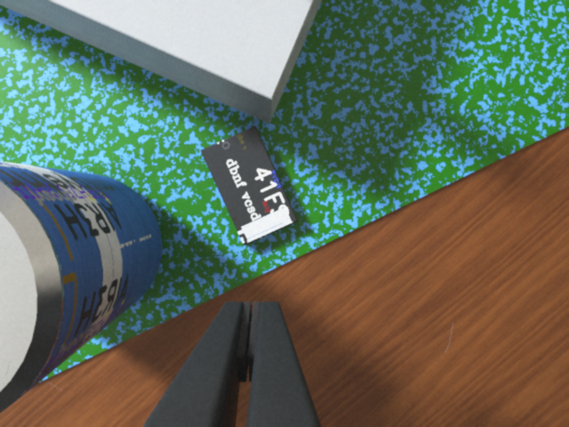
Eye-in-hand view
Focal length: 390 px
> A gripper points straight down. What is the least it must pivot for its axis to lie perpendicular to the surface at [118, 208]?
90°
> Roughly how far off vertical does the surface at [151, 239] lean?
0°
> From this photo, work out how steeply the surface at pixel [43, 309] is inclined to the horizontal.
45°
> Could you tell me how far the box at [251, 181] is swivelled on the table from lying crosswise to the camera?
66°
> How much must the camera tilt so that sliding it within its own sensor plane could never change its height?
4°
